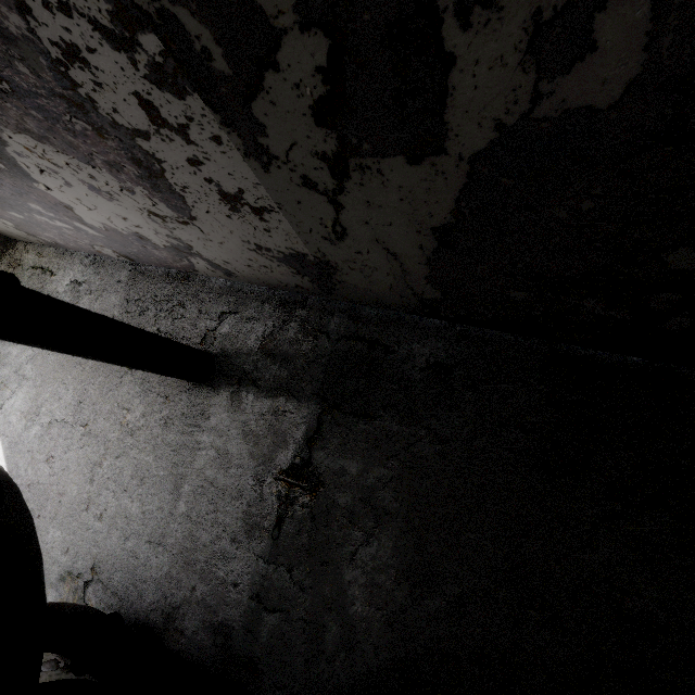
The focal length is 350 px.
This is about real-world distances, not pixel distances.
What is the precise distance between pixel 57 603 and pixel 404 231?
23.6ft

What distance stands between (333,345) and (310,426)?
1.37 meters

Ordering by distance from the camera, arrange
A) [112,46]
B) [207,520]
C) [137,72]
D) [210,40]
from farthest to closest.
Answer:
[207,520] → [137,72] → [112,46] → [210,40]

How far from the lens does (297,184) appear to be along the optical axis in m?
3.02

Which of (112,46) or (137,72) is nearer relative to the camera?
(112,46)

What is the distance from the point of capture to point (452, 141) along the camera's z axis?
7.01 feet

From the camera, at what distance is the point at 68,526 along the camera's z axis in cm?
627

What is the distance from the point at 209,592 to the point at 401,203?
20.1 feet

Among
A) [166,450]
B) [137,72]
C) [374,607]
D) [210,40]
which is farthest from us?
[166,450]

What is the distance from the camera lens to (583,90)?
5.40 feet

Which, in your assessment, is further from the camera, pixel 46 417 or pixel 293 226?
pixel 46 417

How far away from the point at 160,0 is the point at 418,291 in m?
3.55

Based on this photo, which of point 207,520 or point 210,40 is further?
point 207,520

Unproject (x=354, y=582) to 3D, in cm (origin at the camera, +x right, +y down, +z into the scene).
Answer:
(10, 331, 489)

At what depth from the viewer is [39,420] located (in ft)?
23.1

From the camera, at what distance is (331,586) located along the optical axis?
4.95 meters

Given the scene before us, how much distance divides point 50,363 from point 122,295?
2.09 metres

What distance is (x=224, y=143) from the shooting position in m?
2.77

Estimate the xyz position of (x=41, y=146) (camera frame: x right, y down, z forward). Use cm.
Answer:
(-321, -211, 365)

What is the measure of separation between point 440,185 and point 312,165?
1.00 metres

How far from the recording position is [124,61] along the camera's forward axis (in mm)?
2248

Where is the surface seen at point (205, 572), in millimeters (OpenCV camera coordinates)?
(-2221, 3531, 5445)

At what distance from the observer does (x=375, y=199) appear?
9.57 ft
